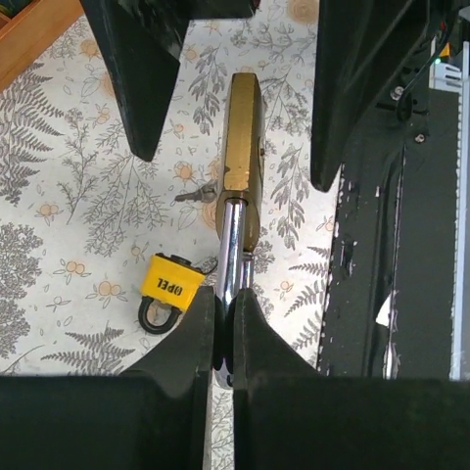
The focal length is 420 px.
How far forward of the tool tip is the key seen at (205, 195), along the tool axis? Answer: 21.1 centimeters
L/R offset to the key seen at (205, 195) from the tips? Answer: 2.4 centimeters to the left
